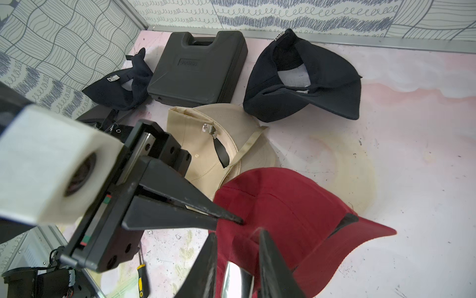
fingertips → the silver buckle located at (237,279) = 0.7 in
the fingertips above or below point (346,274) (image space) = above
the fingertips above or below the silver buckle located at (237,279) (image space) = above
